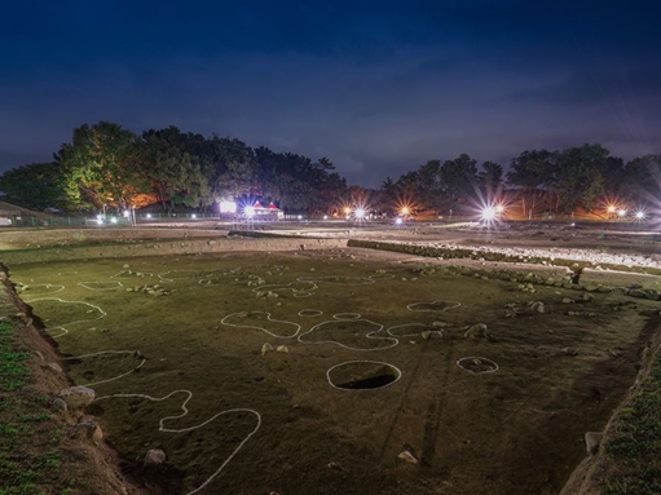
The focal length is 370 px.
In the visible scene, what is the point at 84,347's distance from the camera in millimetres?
6597

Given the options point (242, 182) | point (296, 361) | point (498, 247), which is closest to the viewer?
point (296, 361)

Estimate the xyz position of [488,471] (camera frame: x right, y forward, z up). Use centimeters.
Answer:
(147, 336, -208)

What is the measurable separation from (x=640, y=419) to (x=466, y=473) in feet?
5.41

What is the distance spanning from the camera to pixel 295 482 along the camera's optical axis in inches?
127

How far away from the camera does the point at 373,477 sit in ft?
10.8

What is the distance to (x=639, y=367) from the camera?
5348 millimetres

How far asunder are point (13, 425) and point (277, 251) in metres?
19.1

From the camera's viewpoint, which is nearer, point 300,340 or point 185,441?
point 185,441

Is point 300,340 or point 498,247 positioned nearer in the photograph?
point 300,340

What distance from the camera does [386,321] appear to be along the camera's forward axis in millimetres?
7907

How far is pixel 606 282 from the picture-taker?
1199cm

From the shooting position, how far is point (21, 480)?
2586 mm

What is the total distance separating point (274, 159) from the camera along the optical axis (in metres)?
78.2

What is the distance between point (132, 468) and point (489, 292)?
31.5ft

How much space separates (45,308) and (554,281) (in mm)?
14433

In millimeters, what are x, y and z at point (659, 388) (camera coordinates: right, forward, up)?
(3509, 3791, -1505)

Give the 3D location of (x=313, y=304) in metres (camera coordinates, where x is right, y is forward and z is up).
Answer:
(-0.42, 9.39, -1.46)

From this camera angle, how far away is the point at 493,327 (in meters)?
7.33

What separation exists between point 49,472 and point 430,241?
1039 inches

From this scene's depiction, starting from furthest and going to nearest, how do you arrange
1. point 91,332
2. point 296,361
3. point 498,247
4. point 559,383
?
point 498,247, point 91,332, point 296,361, point 559,383

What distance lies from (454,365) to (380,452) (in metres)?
2.41

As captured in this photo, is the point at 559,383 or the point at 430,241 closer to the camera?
the point at 559,383
